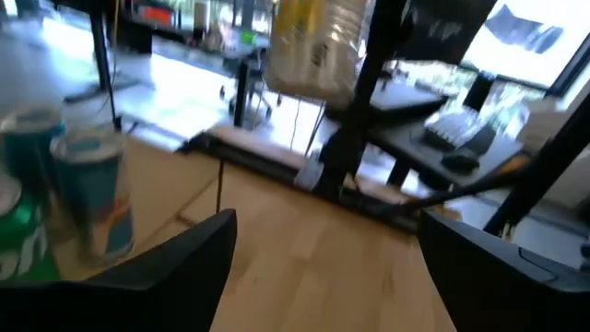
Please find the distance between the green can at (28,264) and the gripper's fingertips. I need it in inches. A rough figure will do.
9in

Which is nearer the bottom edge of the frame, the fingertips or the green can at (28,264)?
the green can at (28,264)

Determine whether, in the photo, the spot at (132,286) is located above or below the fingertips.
below

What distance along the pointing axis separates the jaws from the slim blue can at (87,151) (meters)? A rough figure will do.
0.14m

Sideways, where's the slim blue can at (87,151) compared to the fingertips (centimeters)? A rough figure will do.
left: 19cm

